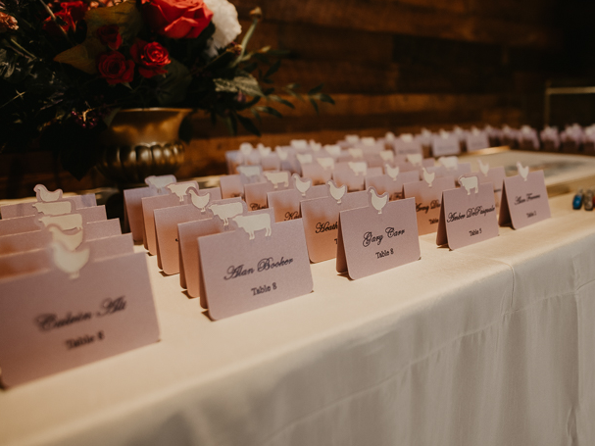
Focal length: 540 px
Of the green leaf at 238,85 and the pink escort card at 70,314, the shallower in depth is the pink escort card.
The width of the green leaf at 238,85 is 22 millimeters.
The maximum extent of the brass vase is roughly 119 millimeters.
